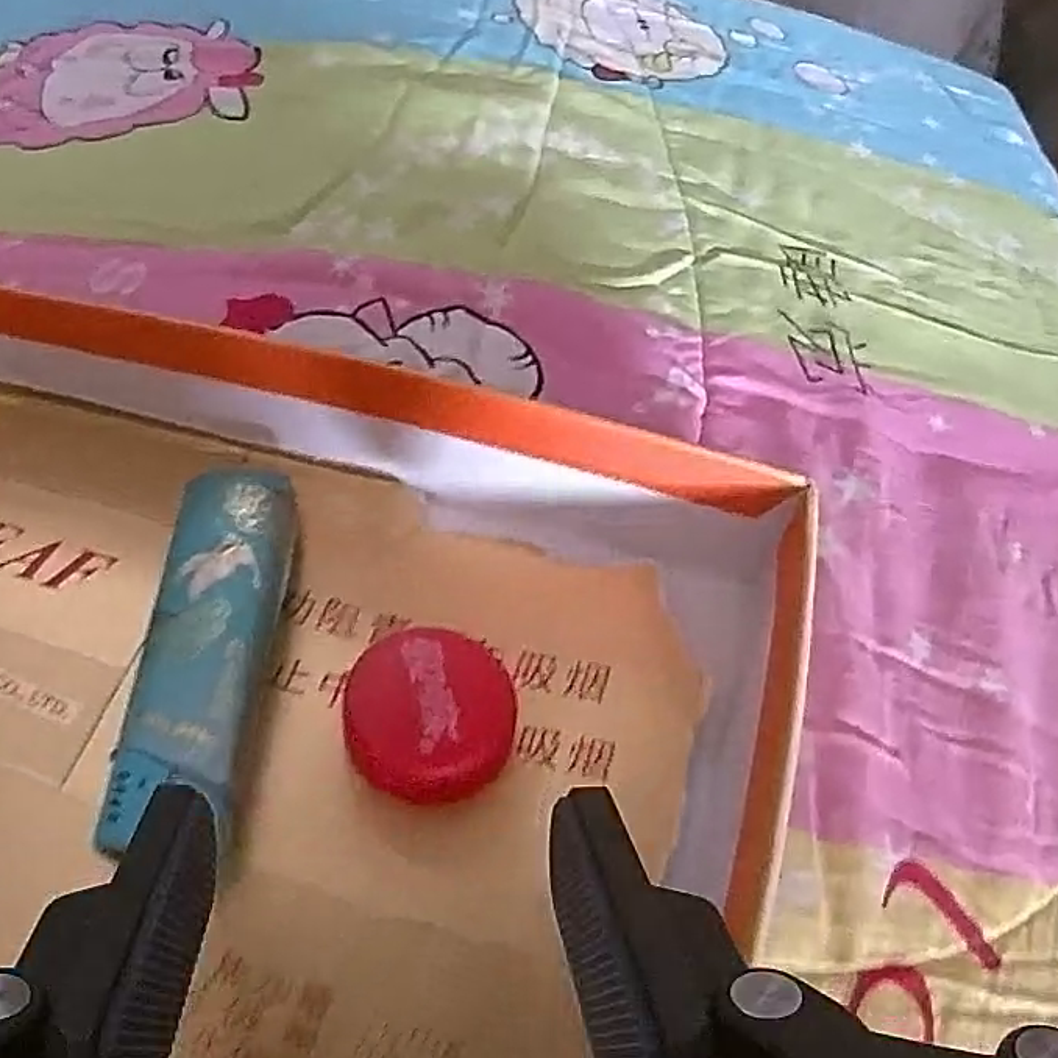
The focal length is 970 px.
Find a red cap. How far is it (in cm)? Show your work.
Location: (428, 712)
Opposite edges: (419, 806), (437, 626)
Size in pixels = √((437 - 419)² + (806 - 626)²) = 181 px
Physical size ≈ 3.1 cm
Depth = focal length × physical size / size in pixels = 970 × 3.1 / 181 = 16.6 cm
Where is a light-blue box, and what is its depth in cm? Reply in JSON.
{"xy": [206, 649], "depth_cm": 16.4}
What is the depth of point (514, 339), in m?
0.232
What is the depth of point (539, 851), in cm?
15.6
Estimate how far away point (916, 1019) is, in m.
0.140
